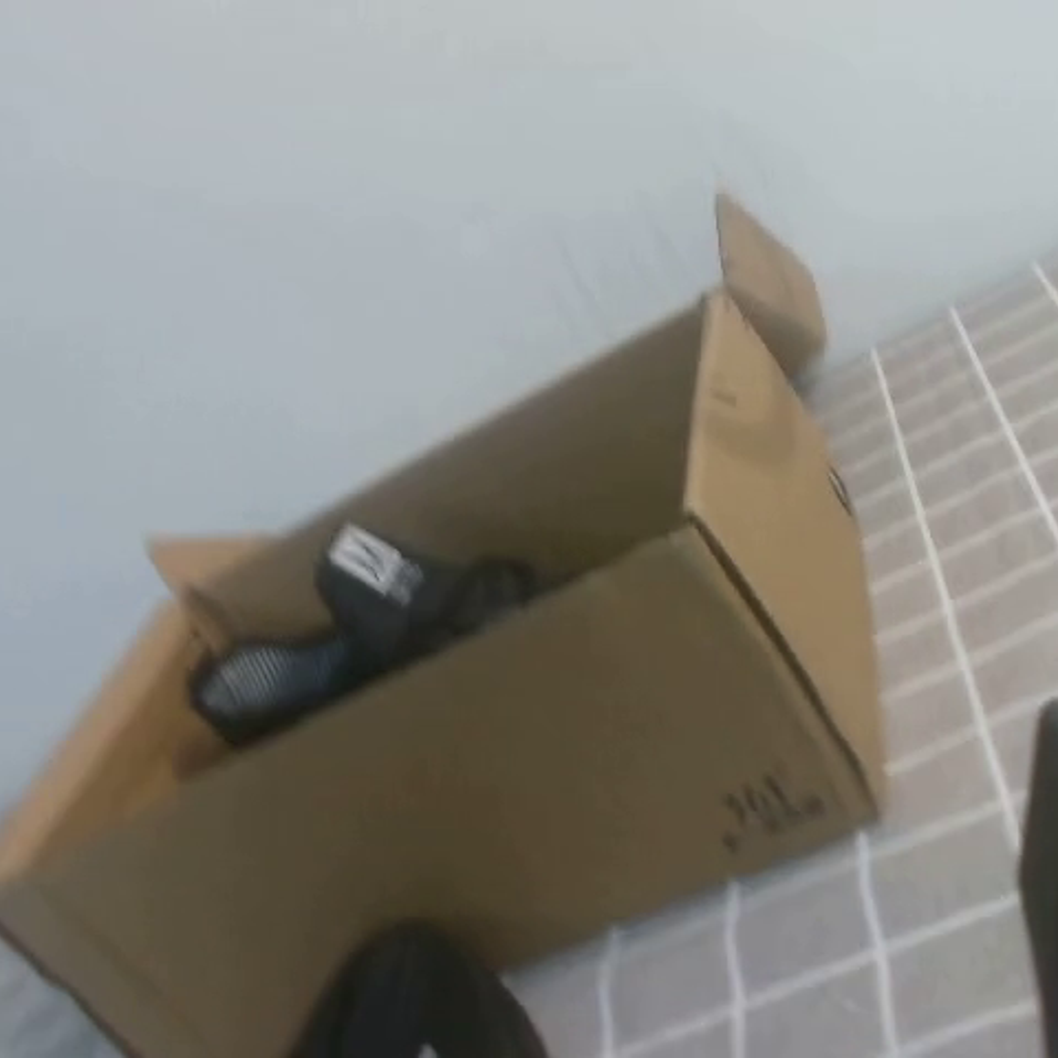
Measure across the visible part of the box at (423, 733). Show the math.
Physical span: about 36.0 cm
Endpoints: (37, 961), (834, 491)
Span in the image = sqrt((834 - 37)^2 + (961 - 491)^2) = 925 px
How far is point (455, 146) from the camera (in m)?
0.73
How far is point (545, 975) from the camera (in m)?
0.47
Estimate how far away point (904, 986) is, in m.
0.38
